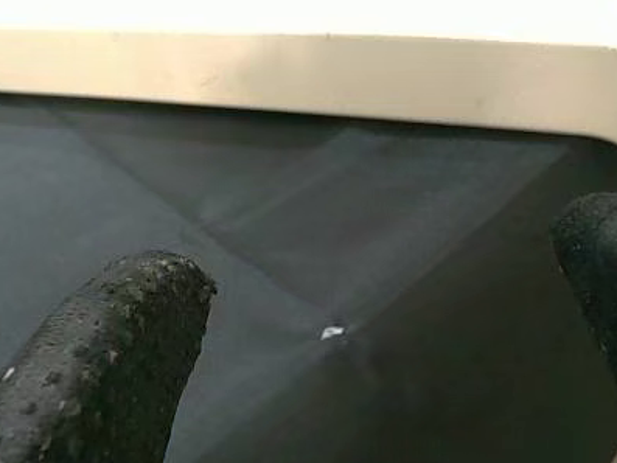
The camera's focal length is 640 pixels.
<question>What is the depth value of the point at column 221, row 212?
[A] 15 centimetres
[B] 22 centimetres
[C] 53 centimetres
[D] 34 centimetres</question>
<answer>[B]</answer>
<question>Farther one, the point at column 109, row 398 or the point at column 2, row 254?
[A] the point at column 109, row 398
[B] the point at column 2, row 254</question>
<answer>[B]</answer>
<question>So how far away from us is the point at column 341, row 268 in this picture?
[A] 27 centimetres
[B] 19 centimetres</question>
<answer>[B]</answer>
<question>the depth at the point at column 350, row 345?
[A] 17 centimetres
[B] 8 centimetres</question>
<answer>[A]</answer>
